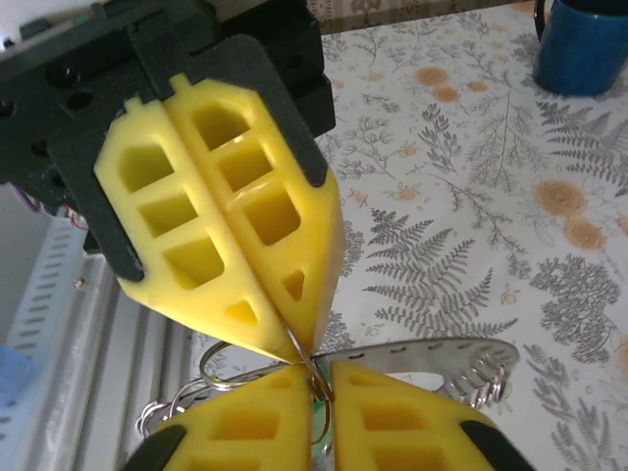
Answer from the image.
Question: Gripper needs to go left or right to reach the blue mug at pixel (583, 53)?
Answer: Easy: right.

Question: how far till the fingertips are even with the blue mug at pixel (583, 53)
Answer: It's 33.8 centimeters.

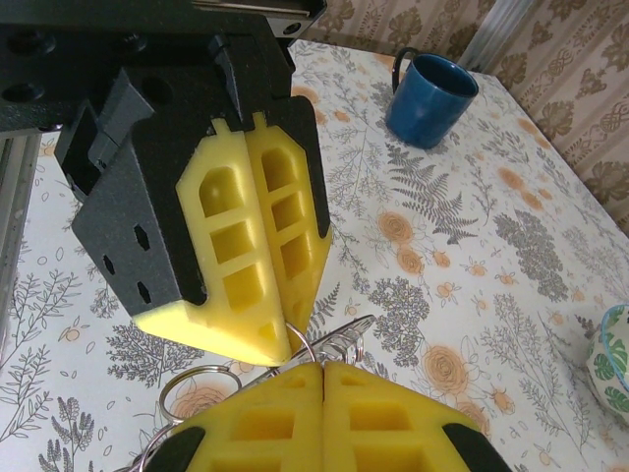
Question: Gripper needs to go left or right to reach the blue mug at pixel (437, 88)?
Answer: Easy: right.

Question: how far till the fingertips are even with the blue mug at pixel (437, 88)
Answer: It's 38.7 centimeters.

